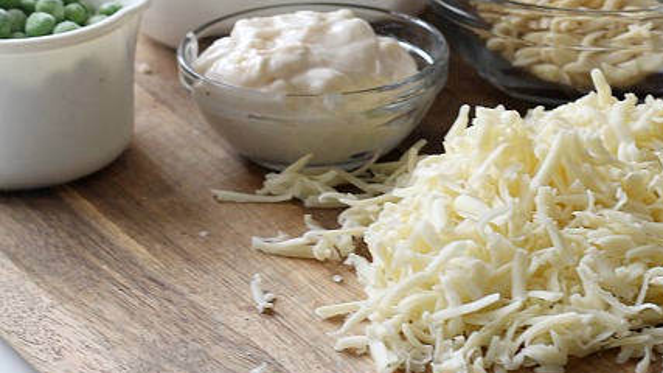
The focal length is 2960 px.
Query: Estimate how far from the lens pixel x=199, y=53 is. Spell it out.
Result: one hundred seventeen centimetres
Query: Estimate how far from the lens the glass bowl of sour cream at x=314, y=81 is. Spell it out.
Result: one hundred twelve centimetres
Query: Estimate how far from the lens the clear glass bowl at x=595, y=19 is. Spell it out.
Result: one hundred seventeen centimetres
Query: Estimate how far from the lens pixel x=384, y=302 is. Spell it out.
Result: one hundred two centimetres
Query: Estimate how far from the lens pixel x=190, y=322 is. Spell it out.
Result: one hundred four centimetres
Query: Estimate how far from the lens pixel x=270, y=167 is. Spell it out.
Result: one hundred fourteen centimetres
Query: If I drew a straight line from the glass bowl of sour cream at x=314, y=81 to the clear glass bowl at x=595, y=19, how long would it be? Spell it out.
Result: twelve centimetres
